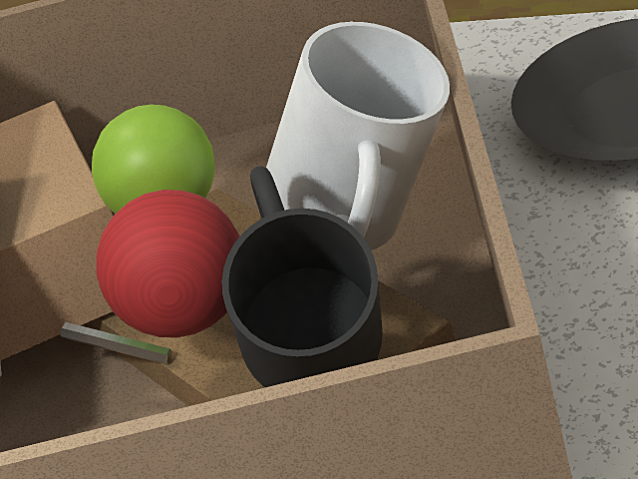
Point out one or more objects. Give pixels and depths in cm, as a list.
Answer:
- mug (350, 143): 89.8 cm

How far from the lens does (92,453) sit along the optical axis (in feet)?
2.564

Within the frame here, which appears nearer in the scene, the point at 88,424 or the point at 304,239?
the point at 304,239

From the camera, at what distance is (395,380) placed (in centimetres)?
77.2

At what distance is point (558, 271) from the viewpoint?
98.3 centimetres

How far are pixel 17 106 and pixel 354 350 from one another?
36.5 centimetres

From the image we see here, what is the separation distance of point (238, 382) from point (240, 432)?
0.501 ft

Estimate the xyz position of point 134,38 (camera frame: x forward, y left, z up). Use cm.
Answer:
(111.4, 11.0, 11.9)

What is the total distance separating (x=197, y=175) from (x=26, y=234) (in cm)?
9.7

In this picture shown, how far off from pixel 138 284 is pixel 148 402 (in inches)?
4.69

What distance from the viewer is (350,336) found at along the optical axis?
83.6 centimetres

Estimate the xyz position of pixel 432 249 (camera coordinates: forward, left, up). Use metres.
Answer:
(1.019, -0.061, -0.006)

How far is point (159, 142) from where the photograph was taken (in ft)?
3.070

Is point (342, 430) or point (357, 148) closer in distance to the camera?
point (342, 430)

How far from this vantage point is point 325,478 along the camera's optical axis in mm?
801

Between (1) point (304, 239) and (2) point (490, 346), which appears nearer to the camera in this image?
(2) point (490, 346)

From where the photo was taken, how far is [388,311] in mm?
950

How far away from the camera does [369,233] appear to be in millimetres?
943
